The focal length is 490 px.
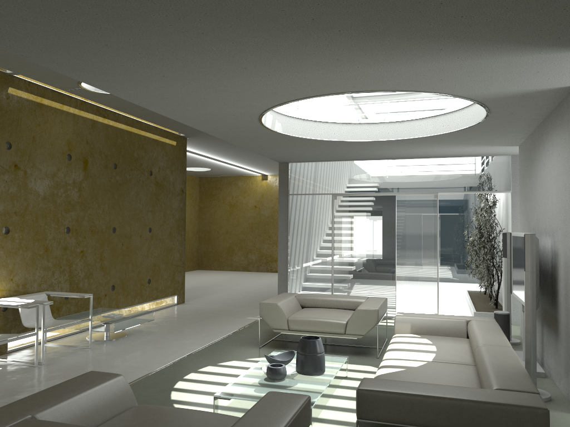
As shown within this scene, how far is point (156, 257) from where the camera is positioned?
8.83 meters

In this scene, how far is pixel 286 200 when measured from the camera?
898 cm

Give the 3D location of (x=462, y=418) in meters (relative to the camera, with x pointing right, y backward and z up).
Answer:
(0.97, -2.69, -1.12)

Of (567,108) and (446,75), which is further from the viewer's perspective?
(567,108)

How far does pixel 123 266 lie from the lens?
792 centimetres

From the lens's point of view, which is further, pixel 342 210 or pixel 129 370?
pixel 342 210

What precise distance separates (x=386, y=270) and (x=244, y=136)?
3.54 metres

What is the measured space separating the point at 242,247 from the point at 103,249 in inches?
376

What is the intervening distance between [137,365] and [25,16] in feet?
12.4

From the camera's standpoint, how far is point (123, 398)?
2995 millimetres

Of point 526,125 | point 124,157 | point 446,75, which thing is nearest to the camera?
point 446,75

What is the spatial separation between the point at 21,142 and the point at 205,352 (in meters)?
3.39

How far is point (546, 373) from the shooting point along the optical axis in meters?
5.15

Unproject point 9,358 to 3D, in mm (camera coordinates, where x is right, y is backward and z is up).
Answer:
(-3130, -5602, -1646)

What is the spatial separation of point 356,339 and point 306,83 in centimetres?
386

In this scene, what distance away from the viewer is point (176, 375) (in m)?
5.02

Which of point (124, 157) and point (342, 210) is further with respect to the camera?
point (342, 210)

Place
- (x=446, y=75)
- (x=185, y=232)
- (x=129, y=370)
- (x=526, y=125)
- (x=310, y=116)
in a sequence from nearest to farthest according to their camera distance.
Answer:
1. (x=446, y=75)
2. (x=129, y=370)
3. (x=526, y=125)
4. (x=310, y=116)
5. (x=185, y=232)

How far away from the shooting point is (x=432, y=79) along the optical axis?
3940 millimetres

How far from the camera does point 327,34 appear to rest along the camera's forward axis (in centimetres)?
305

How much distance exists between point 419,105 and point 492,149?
2.19 meters

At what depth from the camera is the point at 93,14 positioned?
110 inches

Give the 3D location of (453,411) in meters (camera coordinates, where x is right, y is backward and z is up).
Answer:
(0.92, -2.70, -1.08)
